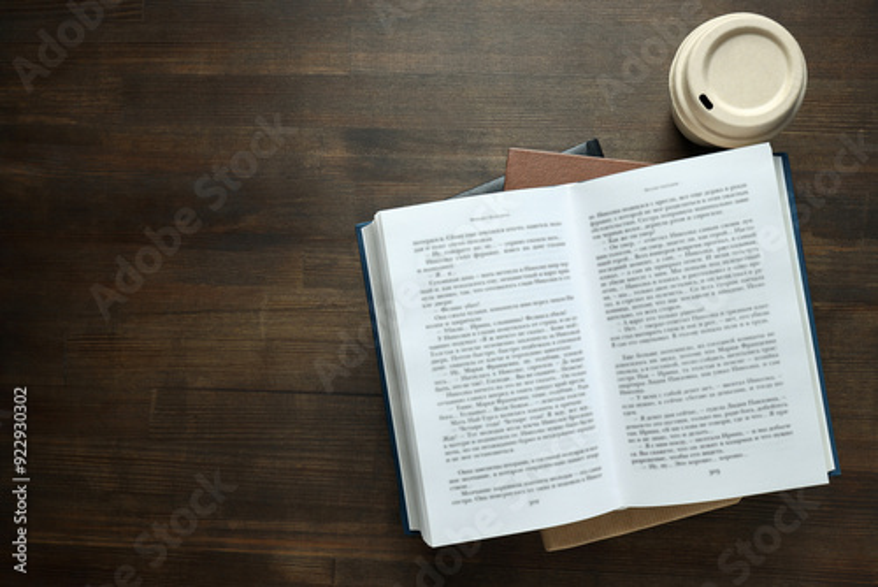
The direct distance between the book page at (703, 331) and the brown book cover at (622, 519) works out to 127 mm.
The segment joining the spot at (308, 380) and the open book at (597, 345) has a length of 206 mm.
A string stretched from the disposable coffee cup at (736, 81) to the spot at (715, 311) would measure 140 mm.
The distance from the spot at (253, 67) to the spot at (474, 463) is 316 mm.
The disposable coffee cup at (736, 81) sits 689 mm from the camera.
